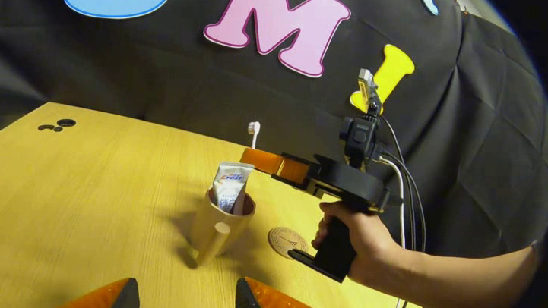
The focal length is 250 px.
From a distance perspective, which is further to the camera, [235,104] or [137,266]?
[235,104]

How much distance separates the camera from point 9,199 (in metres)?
0.200

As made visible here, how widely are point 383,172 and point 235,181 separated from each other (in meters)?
0.895

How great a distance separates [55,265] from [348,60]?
0.870 meters

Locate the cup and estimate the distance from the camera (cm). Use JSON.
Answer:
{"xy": [220, 224], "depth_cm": 28.4}

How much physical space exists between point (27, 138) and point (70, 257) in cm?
37.7

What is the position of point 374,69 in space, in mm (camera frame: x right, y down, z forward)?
(361, -318, 734)

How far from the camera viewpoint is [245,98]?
26.89 inches

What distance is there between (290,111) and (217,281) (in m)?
0.582

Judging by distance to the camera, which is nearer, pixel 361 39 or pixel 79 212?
pixel 79 212

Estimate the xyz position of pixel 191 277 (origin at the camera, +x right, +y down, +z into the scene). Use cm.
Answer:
(-10.4, 19.7, 28.6)

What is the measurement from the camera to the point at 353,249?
25.7 cm

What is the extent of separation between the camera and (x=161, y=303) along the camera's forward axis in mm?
224

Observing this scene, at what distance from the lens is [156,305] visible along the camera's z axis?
21.7 cm

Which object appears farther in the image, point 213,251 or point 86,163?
point 86,163

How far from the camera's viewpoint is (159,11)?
1.491 ft

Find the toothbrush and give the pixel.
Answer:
(253,131)

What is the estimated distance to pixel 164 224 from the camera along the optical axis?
0.350 m

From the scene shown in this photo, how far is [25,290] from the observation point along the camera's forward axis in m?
0.120
